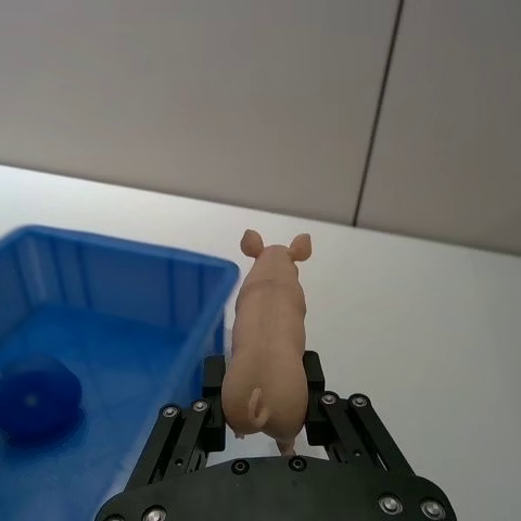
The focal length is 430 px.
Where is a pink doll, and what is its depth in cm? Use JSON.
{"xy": [269, 319], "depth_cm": 16.4}
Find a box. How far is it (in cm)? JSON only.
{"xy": [119, 244], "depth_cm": 31.5}
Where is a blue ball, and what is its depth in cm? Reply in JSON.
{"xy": [34, 396], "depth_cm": 24.9}
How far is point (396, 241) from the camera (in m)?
0.500
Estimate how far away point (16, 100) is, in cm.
55.9
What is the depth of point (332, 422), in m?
0.141
